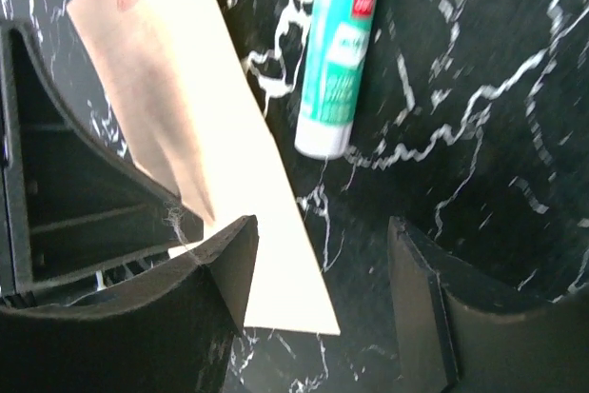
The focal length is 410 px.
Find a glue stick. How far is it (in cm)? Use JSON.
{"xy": [350, 14], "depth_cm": 12.4}
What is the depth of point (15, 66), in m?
0.144
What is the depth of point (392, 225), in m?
0.129
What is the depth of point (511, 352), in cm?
5.1
